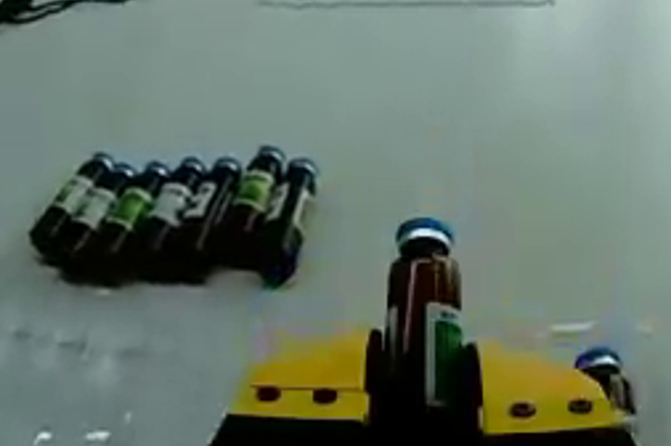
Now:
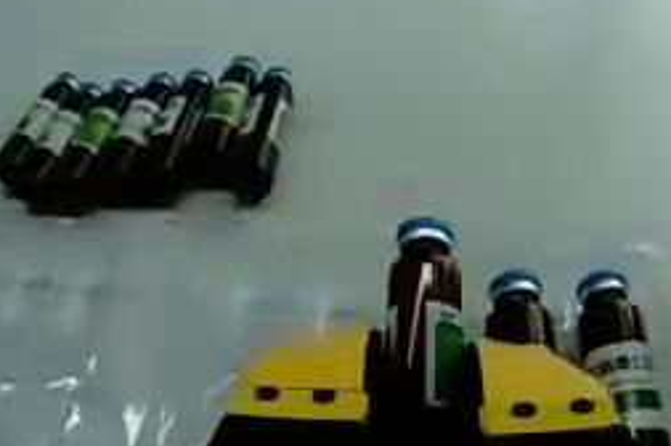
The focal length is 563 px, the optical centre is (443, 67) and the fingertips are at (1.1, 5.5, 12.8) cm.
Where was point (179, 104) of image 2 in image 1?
[209, 190]
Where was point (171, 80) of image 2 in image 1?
[201, 166]
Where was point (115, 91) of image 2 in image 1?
[148, 173]
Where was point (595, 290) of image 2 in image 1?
[591, 365]
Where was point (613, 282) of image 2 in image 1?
[608, 359]
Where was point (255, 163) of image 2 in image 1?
[280, 246]
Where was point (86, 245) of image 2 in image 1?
[120, 313]
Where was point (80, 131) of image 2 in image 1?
[115, 209]
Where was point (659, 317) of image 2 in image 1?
[650, 390]
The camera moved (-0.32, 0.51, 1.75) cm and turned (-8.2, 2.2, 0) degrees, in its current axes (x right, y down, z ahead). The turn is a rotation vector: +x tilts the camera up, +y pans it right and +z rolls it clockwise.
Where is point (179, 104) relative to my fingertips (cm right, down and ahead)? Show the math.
Match in image 1: (209, 190)
Lens distortion: too large to triangulate
Estimated depth ~ 21.0 cm
Right of the camera ~ -10.7 cm
Down from the camera ~ 1.5 cm
Offset = (right, down, depth) - fingertips = (-10.7, 1.5, 21.0) - (1.1, 5.5, 12.8) = (-11.8, -4.0, 8.2) cm
Between the fingers? no
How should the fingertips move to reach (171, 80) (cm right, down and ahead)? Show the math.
Match in image 1: (201, 166)
Lens distortion: too large to triangulate
Estimated depth ~ 23.1 cm
Right of the camera ~ -12.2 cm
Down from the camera ~ 0.6 cm
Offset = (right, down, depth) - fingertips = (-12.2, 0.6, 23.1) - (1.1, 5.5, 12.8) = (-13.3, -4.9, 10.3) cm
Between the fingers? no
